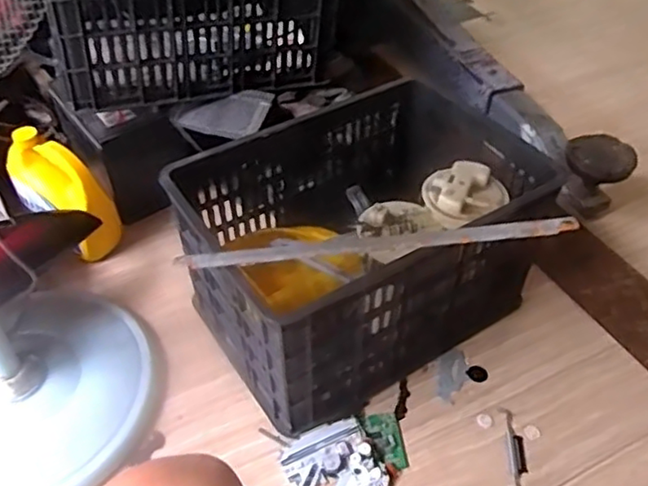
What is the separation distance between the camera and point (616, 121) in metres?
1.419

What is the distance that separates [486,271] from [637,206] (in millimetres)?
439

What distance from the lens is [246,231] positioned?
103.7cm

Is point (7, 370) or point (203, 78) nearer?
point (7, 370)

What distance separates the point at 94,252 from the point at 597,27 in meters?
1.511

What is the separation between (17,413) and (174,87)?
564 mm

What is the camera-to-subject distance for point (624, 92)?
149.5 centimetres

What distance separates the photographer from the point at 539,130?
127.3cm

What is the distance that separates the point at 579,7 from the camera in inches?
76.50

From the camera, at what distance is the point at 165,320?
41.29 inches

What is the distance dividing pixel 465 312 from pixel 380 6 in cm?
99.4

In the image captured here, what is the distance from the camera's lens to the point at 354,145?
108.6 cm

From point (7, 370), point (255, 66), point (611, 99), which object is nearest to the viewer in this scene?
point (7, 370)

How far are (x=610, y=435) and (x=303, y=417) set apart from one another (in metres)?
0.436

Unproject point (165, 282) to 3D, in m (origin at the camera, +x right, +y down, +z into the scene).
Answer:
(-0.280, 0.070, 1.104)

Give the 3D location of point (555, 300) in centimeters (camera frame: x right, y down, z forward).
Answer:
(38.6, 9.6, 105.6)

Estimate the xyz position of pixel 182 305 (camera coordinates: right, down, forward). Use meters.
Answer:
(-0.241, 0.106, 1.065)

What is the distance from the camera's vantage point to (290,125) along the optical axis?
0.965m

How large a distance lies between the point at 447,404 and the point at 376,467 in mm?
149

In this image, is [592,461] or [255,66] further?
[255,66]

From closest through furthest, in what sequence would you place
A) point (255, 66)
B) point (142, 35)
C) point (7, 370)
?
point (7, 370)
point (142, 35)
point (255, 66)

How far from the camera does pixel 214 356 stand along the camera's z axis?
986 millimetres

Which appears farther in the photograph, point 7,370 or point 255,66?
point 255,66
